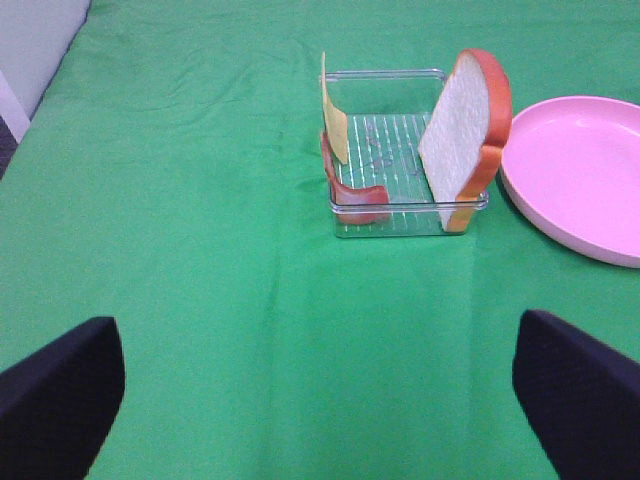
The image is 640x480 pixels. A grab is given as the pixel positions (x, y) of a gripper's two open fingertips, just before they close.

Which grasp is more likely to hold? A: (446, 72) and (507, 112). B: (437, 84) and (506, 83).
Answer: B

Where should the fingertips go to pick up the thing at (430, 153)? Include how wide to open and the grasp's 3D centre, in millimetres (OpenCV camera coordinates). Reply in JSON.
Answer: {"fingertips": [[434, 90], [516, 92]], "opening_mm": 67, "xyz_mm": [130, -104, 409]}

